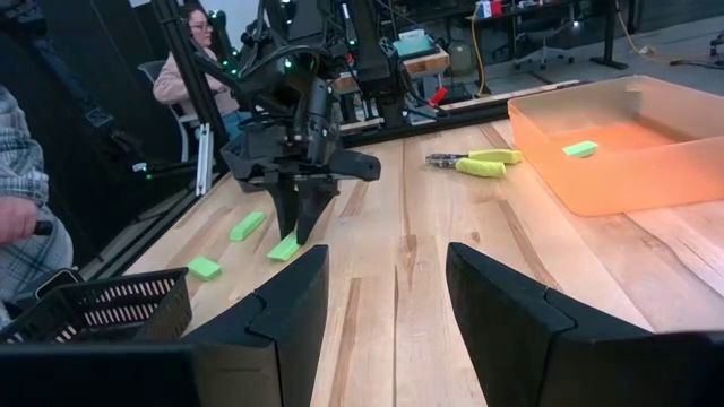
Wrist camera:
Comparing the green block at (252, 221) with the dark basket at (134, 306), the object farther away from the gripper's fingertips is the green block.
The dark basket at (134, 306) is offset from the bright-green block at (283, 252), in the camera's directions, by 137mm left, 47mm down and 63mm back.
